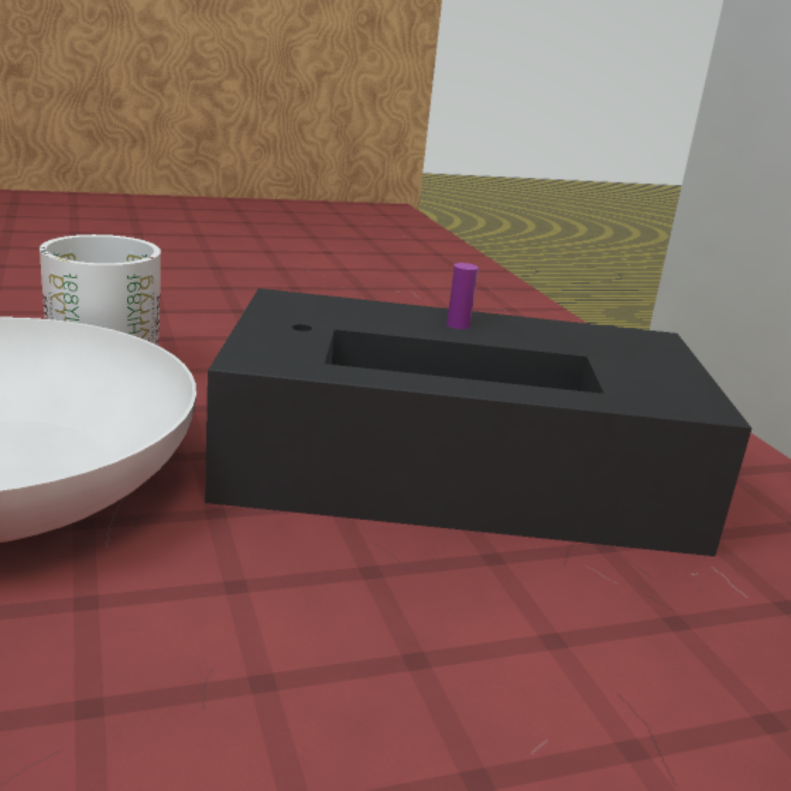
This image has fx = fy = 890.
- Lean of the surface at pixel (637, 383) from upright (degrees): 90
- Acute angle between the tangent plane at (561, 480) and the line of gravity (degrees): 0
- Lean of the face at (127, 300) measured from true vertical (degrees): 1
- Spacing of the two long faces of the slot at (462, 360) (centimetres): 4.0
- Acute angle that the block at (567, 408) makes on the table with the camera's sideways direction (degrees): 2
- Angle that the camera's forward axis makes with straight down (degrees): 67
